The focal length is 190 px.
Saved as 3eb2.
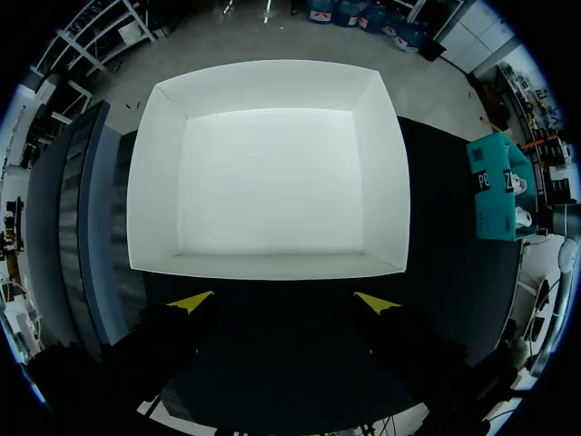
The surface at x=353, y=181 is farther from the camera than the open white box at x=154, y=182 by 3 inches.
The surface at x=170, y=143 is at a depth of 12 inches.
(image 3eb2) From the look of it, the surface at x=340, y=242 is 14 inches from the camera.
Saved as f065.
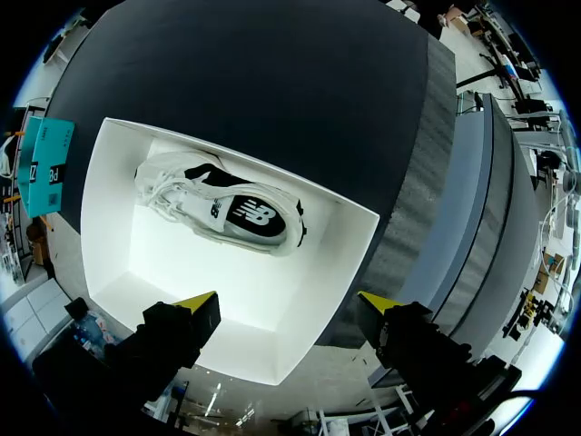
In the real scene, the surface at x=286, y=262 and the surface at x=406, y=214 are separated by 10 inches, point to point.
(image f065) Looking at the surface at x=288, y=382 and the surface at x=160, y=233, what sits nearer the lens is the surface at x=160, y=233.
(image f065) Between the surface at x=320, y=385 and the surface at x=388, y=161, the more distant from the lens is the surface at x=320, y=385.
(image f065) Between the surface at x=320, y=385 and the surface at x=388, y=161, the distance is 86 inches.
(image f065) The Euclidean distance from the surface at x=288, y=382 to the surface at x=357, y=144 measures 82 inches.
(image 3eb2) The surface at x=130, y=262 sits 8 inches from the camera.
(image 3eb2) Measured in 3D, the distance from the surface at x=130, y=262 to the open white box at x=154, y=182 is 5 inches.
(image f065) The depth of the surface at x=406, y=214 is 13 inches.
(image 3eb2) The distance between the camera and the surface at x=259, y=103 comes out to 13 inches.
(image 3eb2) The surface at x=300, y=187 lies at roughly 14 inches from the camera.
